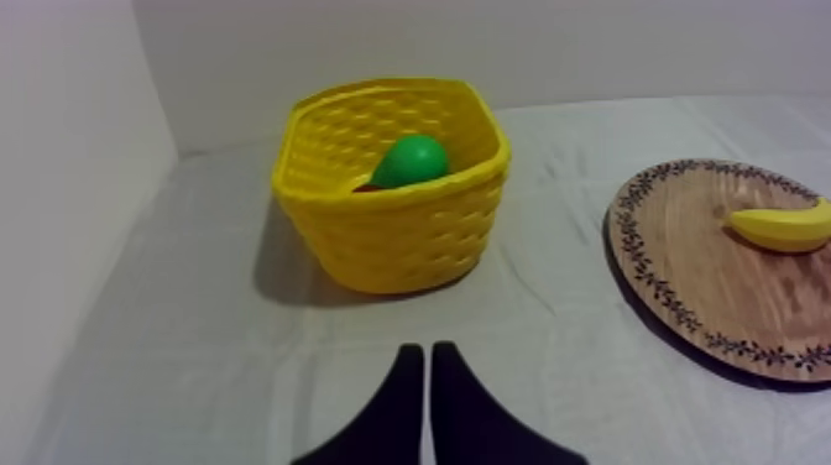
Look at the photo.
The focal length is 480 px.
Q: Determine the physical width of the basket.
Options: 7in | 14in
A: 7in
